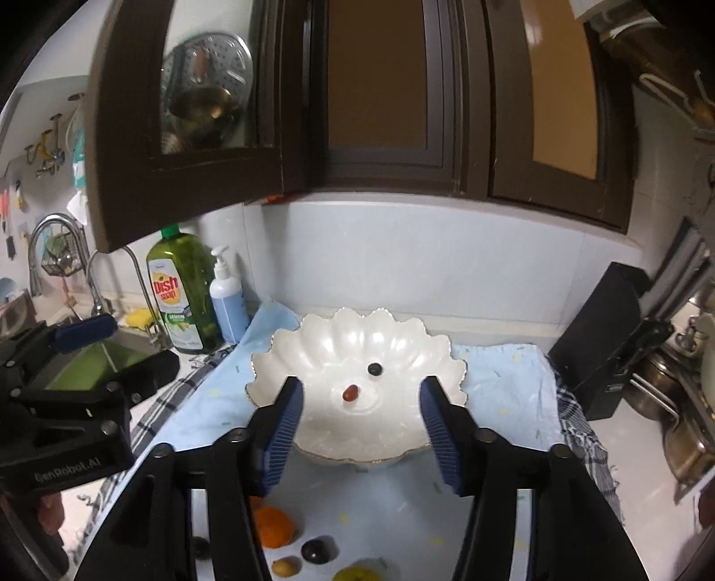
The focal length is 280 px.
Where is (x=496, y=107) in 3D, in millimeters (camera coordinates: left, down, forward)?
(-226, -334, 328)

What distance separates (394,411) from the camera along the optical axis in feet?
1.146

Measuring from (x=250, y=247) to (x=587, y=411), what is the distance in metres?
0.630

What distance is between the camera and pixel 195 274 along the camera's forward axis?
0.400m

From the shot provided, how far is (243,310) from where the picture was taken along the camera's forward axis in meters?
0.469

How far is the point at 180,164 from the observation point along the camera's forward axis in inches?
8.23

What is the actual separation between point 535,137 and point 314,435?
58.3cm

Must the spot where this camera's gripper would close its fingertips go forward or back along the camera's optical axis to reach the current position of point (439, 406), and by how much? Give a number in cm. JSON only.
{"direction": "back", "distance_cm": 3.4}

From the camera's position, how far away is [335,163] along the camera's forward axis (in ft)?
1.652

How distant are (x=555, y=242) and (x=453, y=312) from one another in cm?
22.0

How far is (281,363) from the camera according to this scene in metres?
0.393

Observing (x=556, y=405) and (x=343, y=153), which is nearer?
(x=556, y=405)

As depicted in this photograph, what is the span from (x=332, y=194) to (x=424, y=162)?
0.201m

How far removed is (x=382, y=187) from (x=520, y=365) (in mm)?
389

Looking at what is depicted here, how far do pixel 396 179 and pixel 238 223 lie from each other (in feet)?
0.987

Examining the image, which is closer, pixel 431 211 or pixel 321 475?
pixel 321 475

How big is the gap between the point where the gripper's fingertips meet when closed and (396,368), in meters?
0.301

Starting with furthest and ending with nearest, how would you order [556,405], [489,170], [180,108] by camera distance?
1. [489,170]
2. [556,405]
3. [180,108]

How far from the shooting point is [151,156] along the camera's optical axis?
17.2cm

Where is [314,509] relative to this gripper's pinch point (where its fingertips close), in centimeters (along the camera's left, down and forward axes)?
(5.1, 17.9, 10.4)

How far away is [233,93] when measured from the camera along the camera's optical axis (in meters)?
0.289

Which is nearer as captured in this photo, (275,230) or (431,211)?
(431,211)

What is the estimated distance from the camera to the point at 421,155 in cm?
47.1

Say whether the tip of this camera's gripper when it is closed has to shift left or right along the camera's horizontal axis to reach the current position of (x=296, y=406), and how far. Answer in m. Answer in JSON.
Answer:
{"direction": "left", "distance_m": 0.029}

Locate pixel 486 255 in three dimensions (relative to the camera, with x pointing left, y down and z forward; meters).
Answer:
(-0.199, -0.082, 0.402)

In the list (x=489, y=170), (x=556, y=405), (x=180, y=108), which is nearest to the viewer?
(x=180, y=108)

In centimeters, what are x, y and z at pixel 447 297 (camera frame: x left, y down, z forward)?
(-14.5, -1.7, 45.0)
